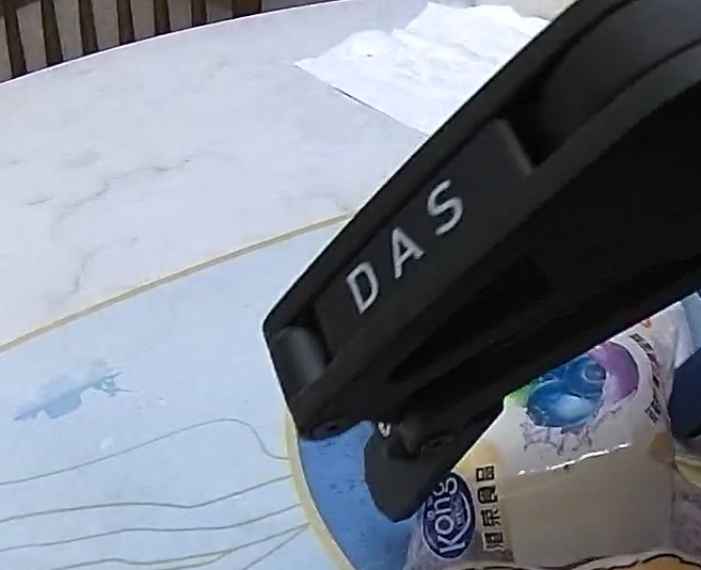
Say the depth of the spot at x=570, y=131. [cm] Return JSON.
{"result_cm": 8.4}

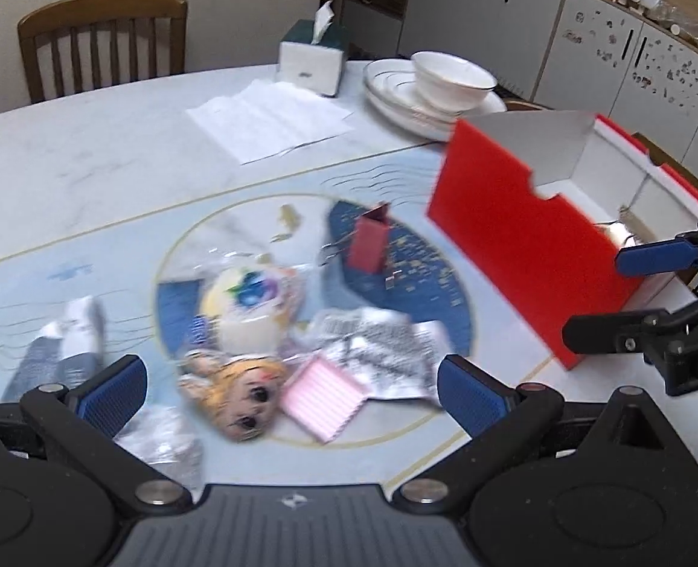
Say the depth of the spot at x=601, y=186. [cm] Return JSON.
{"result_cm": 52.9}

